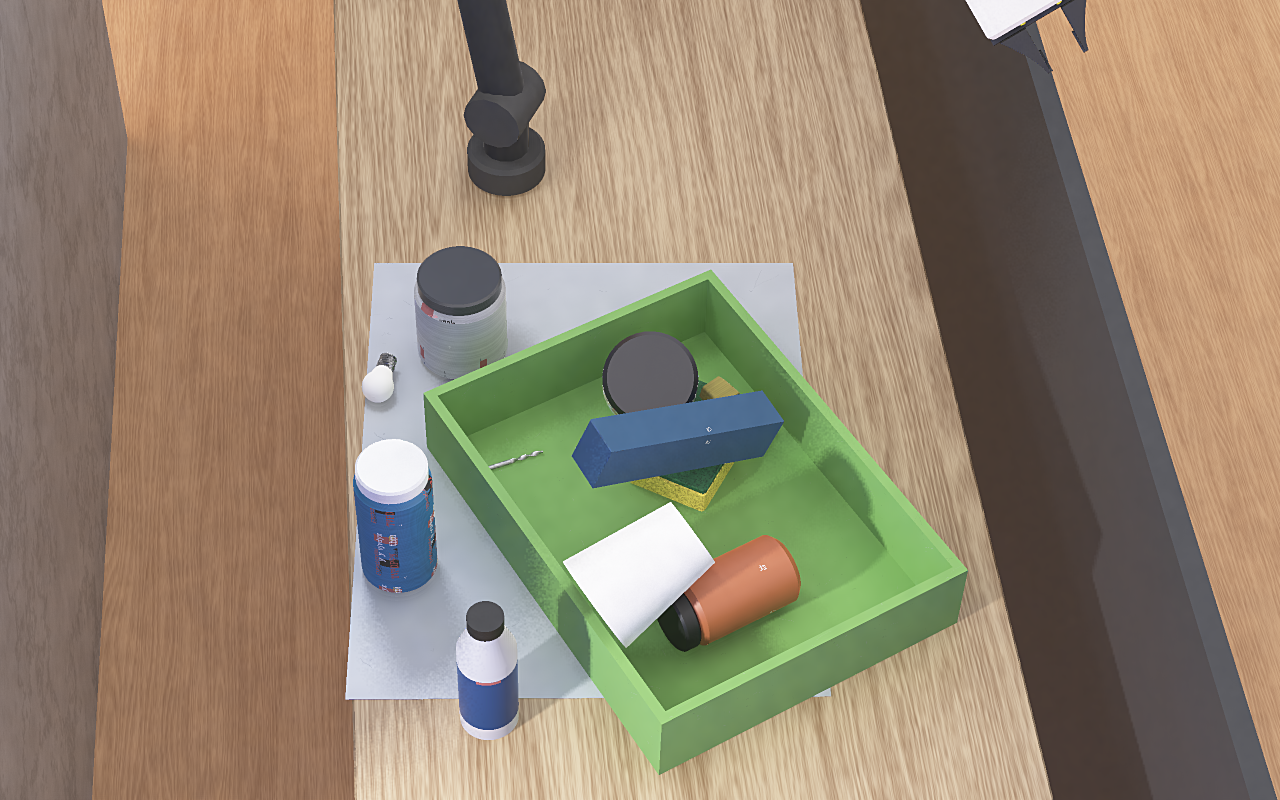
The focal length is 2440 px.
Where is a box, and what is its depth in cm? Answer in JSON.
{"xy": [676, 438], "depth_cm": 206.1}
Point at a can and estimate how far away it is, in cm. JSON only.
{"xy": [649, 373], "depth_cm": 214.9}
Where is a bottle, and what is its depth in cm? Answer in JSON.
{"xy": [487, 673], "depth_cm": 192.6}
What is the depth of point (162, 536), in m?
3.204
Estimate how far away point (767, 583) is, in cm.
203.9
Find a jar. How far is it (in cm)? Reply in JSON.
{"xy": [460, 311], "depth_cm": 218.0}
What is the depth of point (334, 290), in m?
3.498
